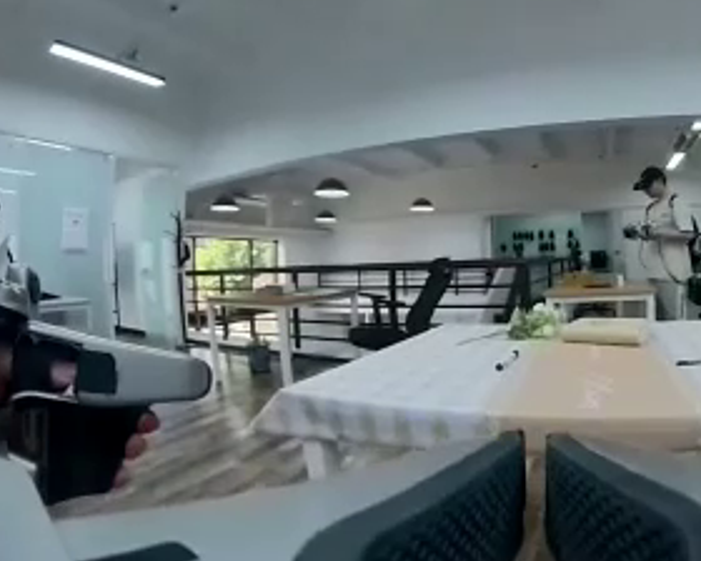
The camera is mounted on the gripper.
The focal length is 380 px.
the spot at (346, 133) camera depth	391.1 centimeters
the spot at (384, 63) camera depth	362.1 centimeters
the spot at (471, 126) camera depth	312.3 centimeters
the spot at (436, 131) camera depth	332.5 centimeters
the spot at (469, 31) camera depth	307.7 centimeters
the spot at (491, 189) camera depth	504.8 centimeters
